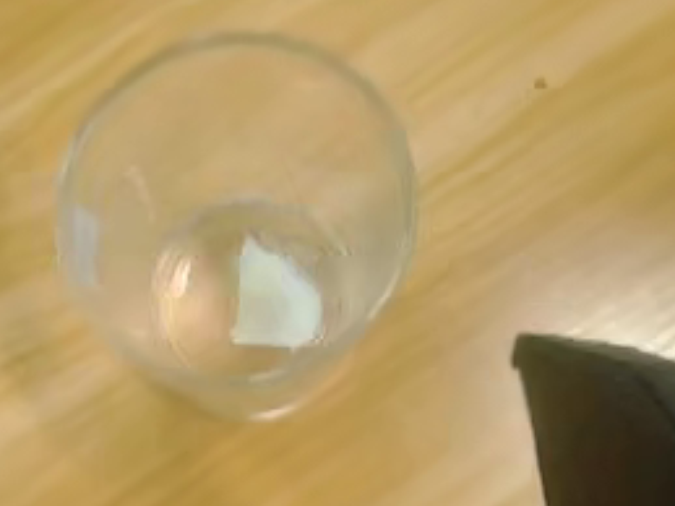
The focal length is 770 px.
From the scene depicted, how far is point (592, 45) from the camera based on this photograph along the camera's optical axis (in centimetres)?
26.5

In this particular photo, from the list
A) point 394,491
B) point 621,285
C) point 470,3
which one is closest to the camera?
point 394,491

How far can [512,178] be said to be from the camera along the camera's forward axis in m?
0.252

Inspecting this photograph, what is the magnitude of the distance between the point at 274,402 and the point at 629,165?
12.5 cm

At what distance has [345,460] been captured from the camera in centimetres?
22.5

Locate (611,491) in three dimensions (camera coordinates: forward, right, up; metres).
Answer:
(0.097, 0.034, -0.029)

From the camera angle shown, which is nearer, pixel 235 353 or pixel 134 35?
pixel 235 353

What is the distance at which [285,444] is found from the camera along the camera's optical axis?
226 mm

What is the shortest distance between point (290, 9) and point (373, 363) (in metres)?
0.115

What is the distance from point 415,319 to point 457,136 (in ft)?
0.187

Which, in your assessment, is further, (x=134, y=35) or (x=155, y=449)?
(x=134, y=35)

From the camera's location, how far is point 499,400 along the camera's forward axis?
23.2 cm

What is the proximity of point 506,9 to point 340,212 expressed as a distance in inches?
3.18

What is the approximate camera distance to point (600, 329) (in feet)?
0.786

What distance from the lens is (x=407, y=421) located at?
229 mm

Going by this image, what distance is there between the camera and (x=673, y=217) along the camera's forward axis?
250 millimetres

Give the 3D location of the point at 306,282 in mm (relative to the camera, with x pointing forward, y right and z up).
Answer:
(239, -9, -9)
